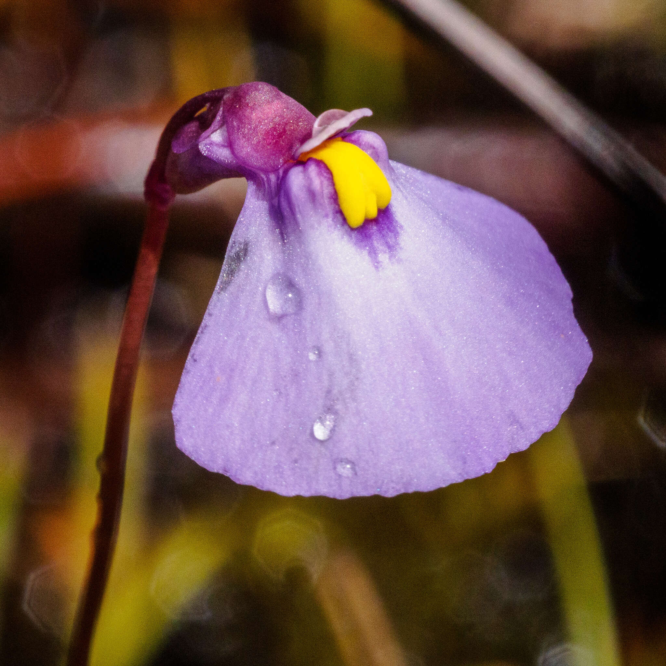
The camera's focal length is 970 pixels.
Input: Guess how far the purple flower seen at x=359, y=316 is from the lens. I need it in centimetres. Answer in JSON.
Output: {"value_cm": 2.9}
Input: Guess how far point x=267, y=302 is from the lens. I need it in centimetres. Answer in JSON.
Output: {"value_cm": 2.9}
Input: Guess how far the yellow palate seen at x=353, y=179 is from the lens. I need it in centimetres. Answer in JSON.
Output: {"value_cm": 2.9}
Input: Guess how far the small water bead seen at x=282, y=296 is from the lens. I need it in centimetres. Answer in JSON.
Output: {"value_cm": 2.9}
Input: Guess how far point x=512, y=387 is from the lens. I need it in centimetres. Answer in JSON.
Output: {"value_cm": 2.9}
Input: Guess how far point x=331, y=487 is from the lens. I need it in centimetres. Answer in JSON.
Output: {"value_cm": 2.7}
